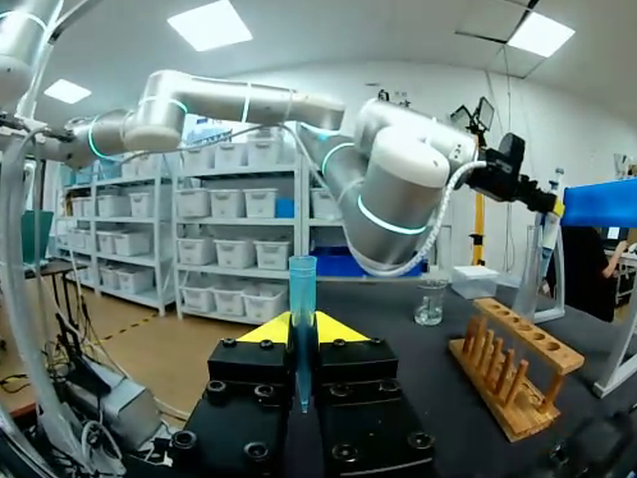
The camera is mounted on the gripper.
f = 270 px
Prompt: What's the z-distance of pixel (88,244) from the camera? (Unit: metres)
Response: Roughly 2.442 metres.

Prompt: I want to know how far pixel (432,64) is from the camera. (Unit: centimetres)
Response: Roughly 225.4 centimetres.

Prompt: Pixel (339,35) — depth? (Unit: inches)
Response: Roughly 76.6 inches.

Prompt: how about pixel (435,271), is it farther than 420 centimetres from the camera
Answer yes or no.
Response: No.

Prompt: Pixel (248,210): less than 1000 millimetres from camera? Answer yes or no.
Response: No.

